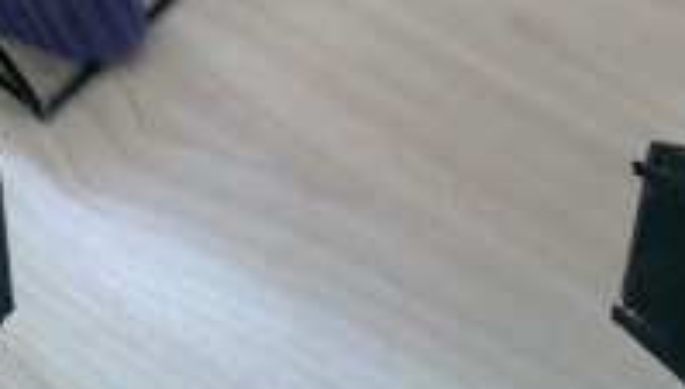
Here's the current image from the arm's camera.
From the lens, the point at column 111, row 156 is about 22.1 cm away.
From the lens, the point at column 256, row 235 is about 21.4 cm away.
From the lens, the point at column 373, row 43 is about 24.7 cm away.
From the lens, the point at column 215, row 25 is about 24.6 cm away.
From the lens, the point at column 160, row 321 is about 20.1 cm away.
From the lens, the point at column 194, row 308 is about 20.3 cm away.
